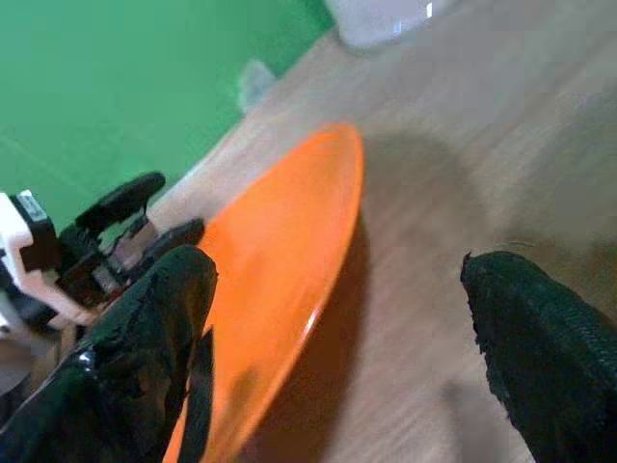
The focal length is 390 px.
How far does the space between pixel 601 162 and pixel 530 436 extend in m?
0.15

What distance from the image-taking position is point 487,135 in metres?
0.21

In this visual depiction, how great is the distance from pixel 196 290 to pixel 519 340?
0.07m

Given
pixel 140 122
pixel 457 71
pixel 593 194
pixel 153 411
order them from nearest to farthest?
pixel 153 411, pixel 593 194, pixel 457 71, pixel 140 122

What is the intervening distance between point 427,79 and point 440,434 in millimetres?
212

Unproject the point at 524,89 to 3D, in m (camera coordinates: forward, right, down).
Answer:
(0.211, 0.119, -0.075)

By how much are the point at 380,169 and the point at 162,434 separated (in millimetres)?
195

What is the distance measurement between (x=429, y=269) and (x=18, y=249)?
224mm

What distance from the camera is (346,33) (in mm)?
307

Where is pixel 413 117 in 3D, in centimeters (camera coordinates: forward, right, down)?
(24.9, 6.7, -7.0)

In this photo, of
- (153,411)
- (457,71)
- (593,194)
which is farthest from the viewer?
(457,71)

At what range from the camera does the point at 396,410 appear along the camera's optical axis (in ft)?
0.52

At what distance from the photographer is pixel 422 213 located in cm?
20.2

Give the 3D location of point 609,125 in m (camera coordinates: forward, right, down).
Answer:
(0.176, 0.137, -0.046)

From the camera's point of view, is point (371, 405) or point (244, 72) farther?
point (244, 72)

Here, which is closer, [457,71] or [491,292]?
[491,292]

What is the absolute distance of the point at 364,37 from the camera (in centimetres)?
29.5

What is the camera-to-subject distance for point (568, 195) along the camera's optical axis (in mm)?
170

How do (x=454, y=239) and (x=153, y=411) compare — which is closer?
(x=153, y=411)

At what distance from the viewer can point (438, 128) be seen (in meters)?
0.23

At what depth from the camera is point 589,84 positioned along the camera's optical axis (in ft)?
0.63

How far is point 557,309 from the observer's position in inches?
2.66

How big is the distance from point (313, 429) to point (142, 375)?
0.439 feet
